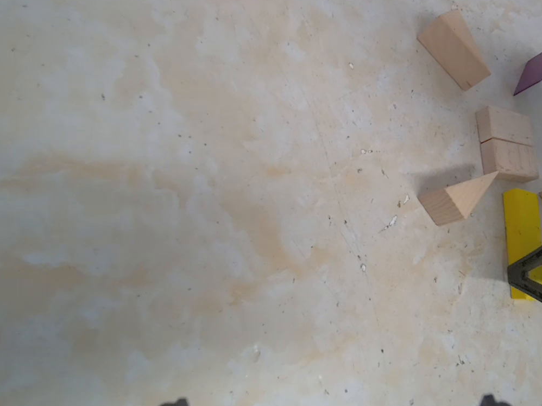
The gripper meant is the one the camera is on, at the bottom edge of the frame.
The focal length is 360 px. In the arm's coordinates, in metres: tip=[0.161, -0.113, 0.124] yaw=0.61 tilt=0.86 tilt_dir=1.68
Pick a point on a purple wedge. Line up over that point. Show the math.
Purple wedge: at (541, 69)
Going straight down, the gripper lands at: (212, 352)
Offset right in the picture ≈ 0.293 m
Offset up in the picture ≈ 0.229 m
Picture right, in the arm's axes = (cos(yaw), sin(yaw)) = (cos(0.61), sin(0.61)) = (0.820, 0.573)
Picture up, in the arm's axes = (-sin(yaw), cos(yaw)) = (-0.573, 0.820)
Move = offset right · picture right + offset up · picture up = 0.293 · (0.820, 0.573) + 0.229 · (-0.573, 0.820) = (0.109, 0.356) m
New position = tip + move = (0.161, -0.113) + (0.109, 0.356) = (0.270, 0.243) m
Distance to move = √(0.109² + 0.356²) = 0.372 m
Already lined up (within 0.02 m)? 0.372 ≥ 0.02, so no
